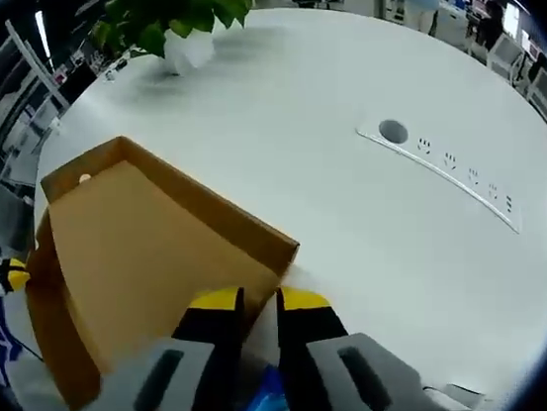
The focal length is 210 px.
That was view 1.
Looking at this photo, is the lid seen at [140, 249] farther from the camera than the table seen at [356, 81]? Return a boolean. false
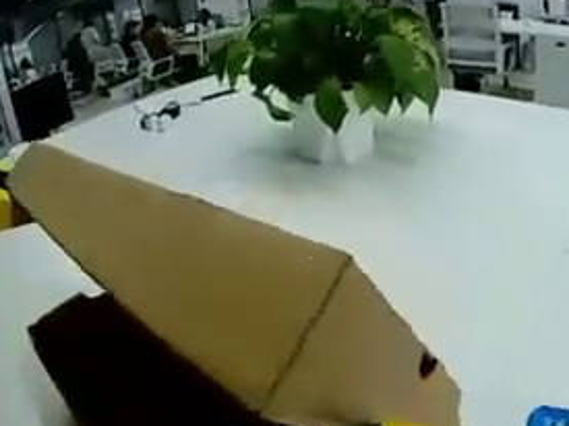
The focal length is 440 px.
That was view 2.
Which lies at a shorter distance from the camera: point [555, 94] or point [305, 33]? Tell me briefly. Point [305, 33], by the look of it.
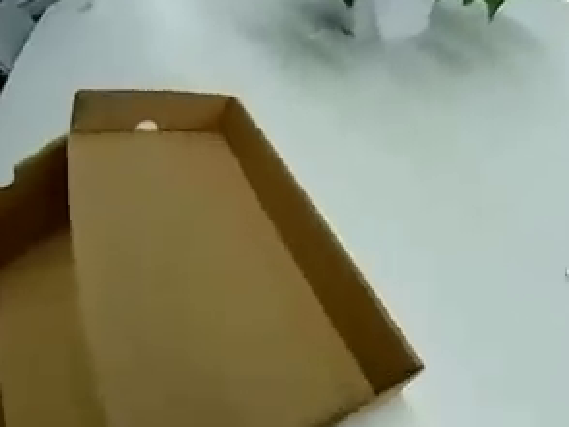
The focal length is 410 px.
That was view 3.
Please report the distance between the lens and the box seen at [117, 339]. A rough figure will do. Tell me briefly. Depth: 20 centimetres.
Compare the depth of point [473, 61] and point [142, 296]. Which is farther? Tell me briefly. I'd go with point [473, 61].
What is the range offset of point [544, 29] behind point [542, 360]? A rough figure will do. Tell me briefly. Something like 32 centimetres.
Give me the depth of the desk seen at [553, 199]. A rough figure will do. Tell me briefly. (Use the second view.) Roughly 52 centimetres.
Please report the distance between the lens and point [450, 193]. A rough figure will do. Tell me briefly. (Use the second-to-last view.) That's 58 centimetres.
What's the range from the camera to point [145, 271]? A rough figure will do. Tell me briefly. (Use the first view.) The camera is 15 centimetres from point [145, 271].
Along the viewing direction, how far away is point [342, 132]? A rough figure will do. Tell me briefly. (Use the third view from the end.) I'd estimate 23 centimetres.
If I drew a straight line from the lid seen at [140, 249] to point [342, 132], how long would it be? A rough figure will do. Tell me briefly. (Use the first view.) The distance is about 25 centimetres.
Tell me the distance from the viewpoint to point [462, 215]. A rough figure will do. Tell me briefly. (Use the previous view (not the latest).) Estimated at 52 centimetres.
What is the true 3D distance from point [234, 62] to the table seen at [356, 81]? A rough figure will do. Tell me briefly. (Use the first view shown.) Just about 25 centimetres.
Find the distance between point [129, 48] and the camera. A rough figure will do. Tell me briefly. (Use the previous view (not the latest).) It's roughly 574 centimetres from the lens.
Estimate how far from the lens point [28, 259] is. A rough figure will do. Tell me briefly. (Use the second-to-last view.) Close to 62 centimetres.
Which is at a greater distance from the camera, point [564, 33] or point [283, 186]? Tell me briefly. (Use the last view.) Point [564, 33] is the farther one.
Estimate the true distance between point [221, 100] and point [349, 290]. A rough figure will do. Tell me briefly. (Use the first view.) Just about 32 centimetres.
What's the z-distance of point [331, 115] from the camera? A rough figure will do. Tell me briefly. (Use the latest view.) It's about 42 centimetres away.
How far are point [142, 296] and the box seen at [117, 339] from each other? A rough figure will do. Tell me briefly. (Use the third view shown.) Best guess: 3 centimetres.
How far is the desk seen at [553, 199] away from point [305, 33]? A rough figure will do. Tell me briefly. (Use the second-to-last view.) Around 42 centimetres, point to point.
